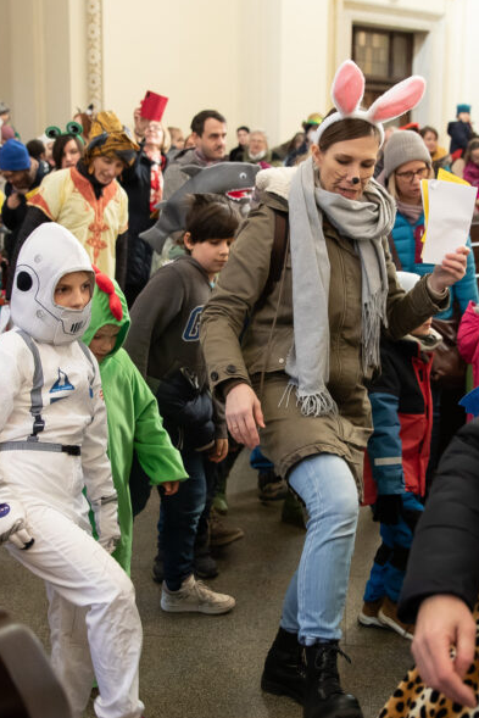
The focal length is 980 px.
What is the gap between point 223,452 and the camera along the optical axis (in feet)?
12.9

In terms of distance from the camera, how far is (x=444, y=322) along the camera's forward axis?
4498 millimetres

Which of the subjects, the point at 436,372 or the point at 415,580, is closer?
the point at 415,580

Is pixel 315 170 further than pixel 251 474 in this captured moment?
No

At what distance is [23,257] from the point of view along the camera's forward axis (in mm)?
2809

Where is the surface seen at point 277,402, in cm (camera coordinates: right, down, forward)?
(11, 13, 283)

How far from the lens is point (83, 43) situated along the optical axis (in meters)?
14.4

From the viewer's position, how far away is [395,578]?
3.68 meters

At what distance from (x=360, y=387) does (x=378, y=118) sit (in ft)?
2.63

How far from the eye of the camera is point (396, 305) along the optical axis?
3214 millimetres

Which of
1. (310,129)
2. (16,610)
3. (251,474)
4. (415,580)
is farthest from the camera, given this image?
(310,129)

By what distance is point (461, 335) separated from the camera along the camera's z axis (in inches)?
161

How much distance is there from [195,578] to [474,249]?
3.91 meters

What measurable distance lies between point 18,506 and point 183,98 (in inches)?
543

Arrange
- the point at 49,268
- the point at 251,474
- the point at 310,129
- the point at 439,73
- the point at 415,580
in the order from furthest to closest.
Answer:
the point at 439,73 → the point at 310,129 → the point at 251,474 → the point at 49,268 → the point at 415,580

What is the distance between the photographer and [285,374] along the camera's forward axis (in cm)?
289

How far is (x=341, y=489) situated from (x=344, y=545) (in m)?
0.15

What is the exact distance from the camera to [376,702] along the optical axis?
10.5 ft

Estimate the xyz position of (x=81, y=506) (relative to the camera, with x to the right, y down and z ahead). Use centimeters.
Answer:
(-45, 42, 278)

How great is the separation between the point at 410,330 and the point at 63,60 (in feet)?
40.7

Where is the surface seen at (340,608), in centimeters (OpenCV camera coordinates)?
(28, 68, 266)

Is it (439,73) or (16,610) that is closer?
(16,610)

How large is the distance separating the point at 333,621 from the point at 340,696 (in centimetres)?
20
